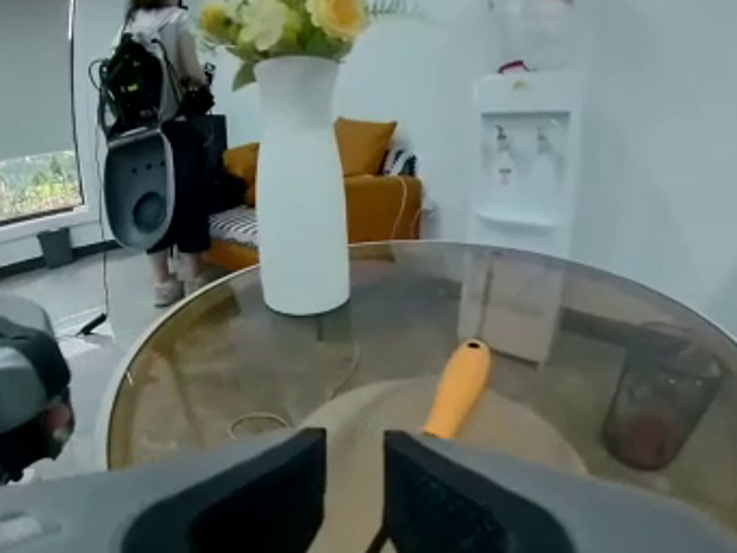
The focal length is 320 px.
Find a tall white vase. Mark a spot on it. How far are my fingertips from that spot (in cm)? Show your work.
Where the fingertips would meet: pixel (336, 420), depth ~ 10.7 cm
Tall white vase: pixel (303, 251), depth ~ 30.6 cm
Forward = object depth - fingertip depth = 30.6 - 10.7 = 19.9 cm
Right of the fingertips ~ -4.4 cm
Down from the fingertips ~ -6.8 cm
Total distance = sqrt(forward**2 + right**2 + down**2) = sqrt(19.9**2 + (-4.4)**2 + (-6.8)**2) = 21.5 cm
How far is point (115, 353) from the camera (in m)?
1.034
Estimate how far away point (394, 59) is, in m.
1.330
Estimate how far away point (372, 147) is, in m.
1.383
